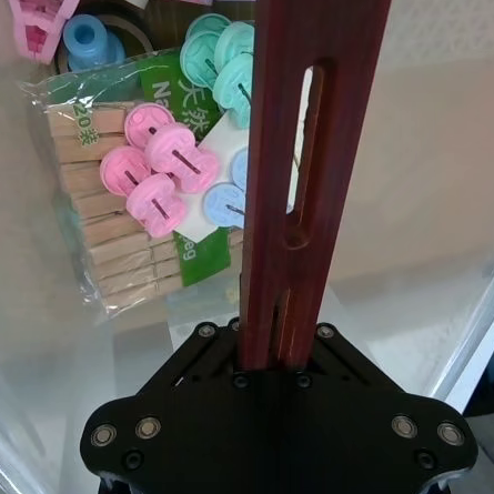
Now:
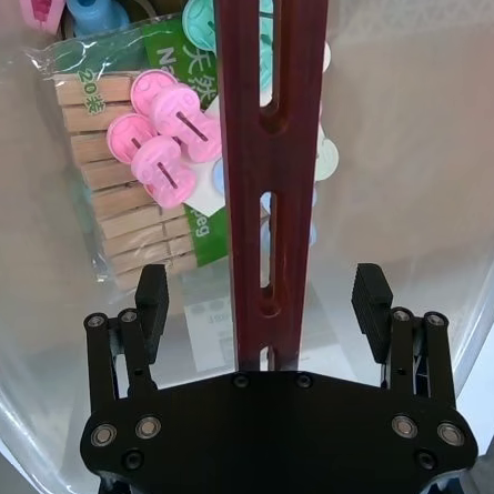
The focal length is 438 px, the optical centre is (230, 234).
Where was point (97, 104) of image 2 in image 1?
[90, 137]
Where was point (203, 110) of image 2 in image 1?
[197, 145]
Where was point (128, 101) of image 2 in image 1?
[121, 133]
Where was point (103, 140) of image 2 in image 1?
[96, 171]
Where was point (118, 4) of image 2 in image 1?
[115, 39]
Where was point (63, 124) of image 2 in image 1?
[54, 153]
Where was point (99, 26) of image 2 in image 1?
[95, 61]
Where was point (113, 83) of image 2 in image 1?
[107, 116]
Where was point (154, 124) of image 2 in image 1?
[150, 161]
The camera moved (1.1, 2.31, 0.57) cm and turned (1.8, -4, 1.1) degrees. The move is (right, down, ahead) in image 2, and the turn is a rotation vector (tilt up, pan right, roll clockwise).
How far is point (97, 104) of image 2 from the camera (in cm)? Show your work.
Match in image 1: (90, 137)
Lens distortion: small
Without the rotation = (90, 137) rotated by (-1.8, 4, -1.1) degrees = (122, 155)
Shift in y = 155 - 104 = 51 px
Pixels from centre = 155 - 234 = -79 px
Depth = (focal length * move down - pixels from centre * move ahead) / shift = (438 * 2.31 - (-79) * 0.57) / 51 = (1011.78 - (-45.03)) / 51 = 1056.81 / 51 = 20.7 cm
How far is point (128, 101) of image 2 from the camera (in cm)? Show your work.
Match in image 1: (121, 133)
Lens distortion: small
Without the rotation = (121, 133) rotated by (-1.8, 4, -1.1) degrees = (152, 151)
Shift in y = 151 - 101 = 50 px
Pixels from centre = 151 - 234 = -83 px
Depth = (focal length * move down - pixels from centre * move ahead) / shift = (438 * 2.31 - (-83) * 0.57) / 50 = (1011.78 - (-47.31)) / 50 = 1059.09 / 50 = 21.2 cm
